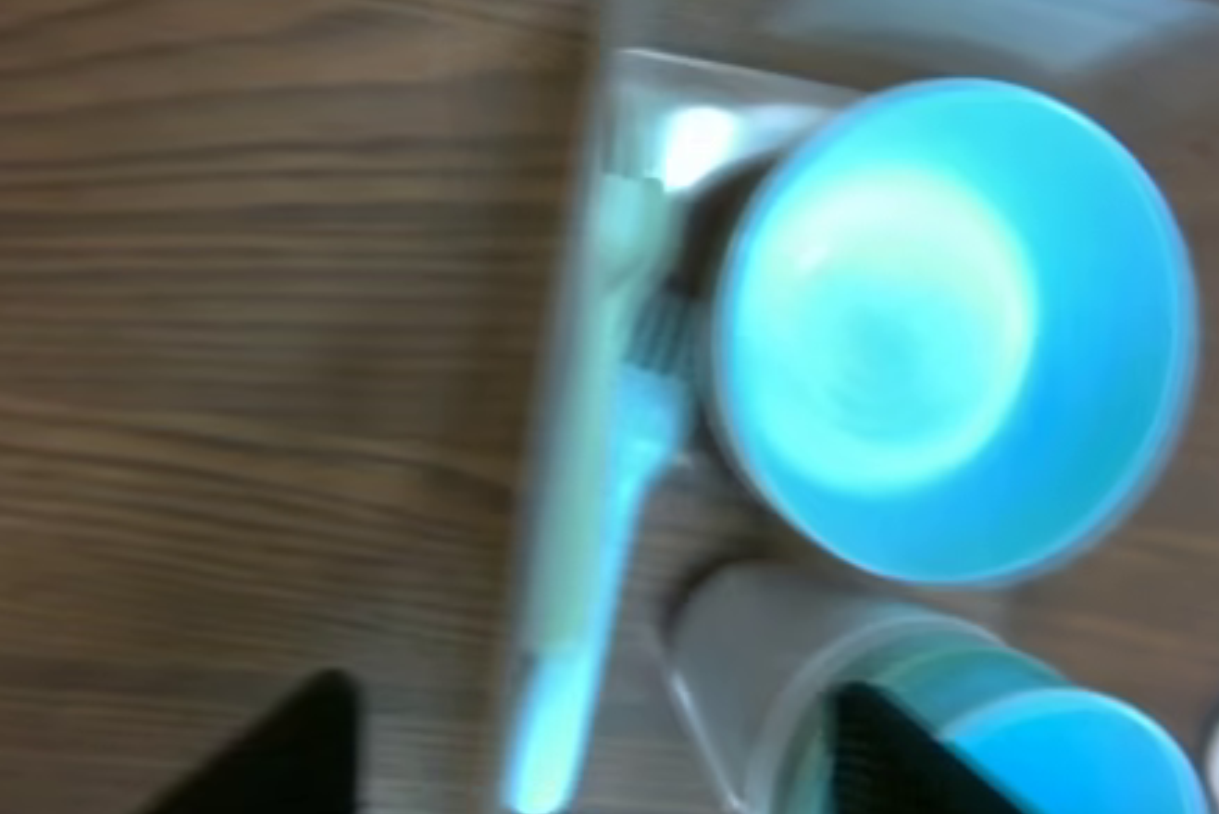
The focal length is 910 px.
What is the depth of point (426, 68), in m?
0.25
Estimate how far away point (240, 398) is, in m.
0.25
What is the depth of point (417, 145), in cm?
25.4
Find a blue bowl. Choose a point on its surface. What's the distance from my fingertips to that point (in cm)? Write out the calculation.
Where the fingertips would meet: at (594, 714), depth ≈ 9.5 cm
Blue bowl: at (953, 306), depth ≈ 26.0 cm
Ahead = object depth − fingertip depth = 26.0 − 9.5 = 16.5 cm
Right of the fingertips ≈ 10.2 cm
Down from the fingertips ≈ -5.9 cm
Total distance = √(ahead² + right² + down²) = √(16.5² + 10.2² + (-5.9)²) = 20.3 cm
